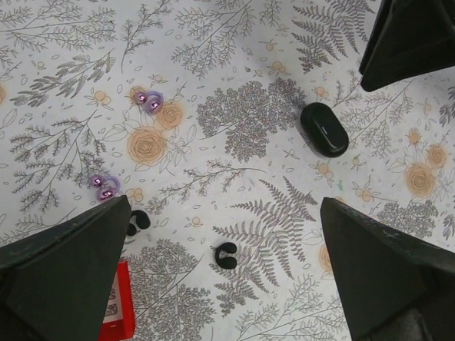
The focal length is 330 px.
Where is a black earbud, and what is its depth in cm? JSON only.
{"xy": [227, 262], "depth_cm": 33.1}
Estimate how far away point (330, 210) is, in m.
0.134
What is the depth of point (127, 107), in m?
0.347
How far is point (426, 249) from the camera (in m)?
0.089
